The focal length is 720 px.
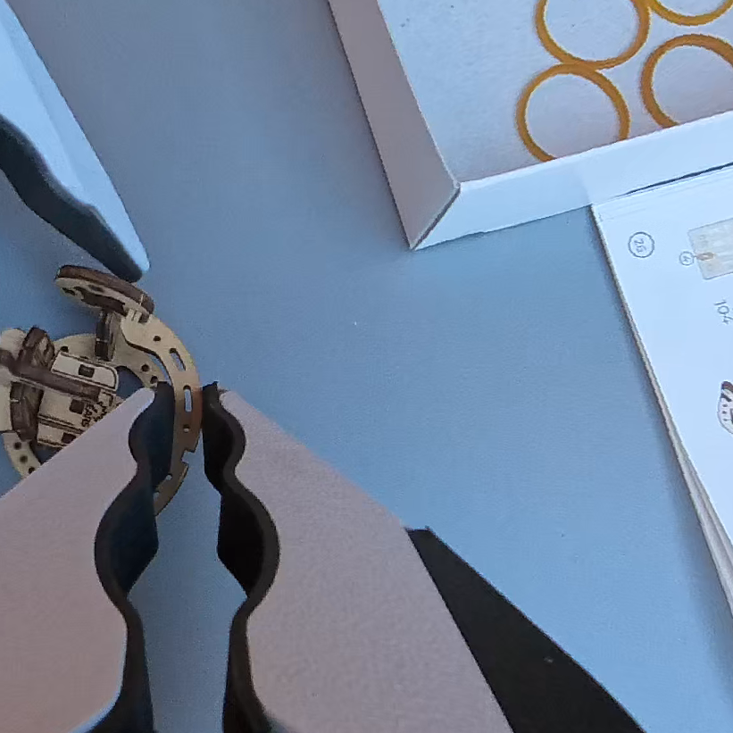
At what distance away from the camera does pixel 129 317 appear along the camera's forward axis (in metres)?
0.148

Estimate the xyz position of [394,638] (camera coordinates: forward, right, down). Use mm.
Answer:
(80, 2, 31)

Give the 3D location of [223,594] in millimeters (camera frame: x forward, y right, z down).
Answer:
(161, -35, 54)

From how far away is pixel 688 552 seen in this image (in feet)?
0.629

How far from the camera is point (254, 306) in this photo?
178mm

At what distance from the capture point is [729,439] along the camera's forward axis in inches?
7.72

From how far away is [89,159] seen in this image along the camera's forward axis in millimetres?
134

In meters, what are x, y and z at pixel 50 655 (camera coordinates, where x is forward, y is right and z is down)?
(0.068, -0.034, 0.031)

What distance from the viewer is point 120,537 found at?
91mm

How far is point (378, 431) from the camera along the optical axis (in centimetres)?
17.9

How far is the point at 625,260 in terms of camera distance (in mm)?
202

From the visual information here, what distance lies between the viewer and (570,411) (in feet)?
0.630
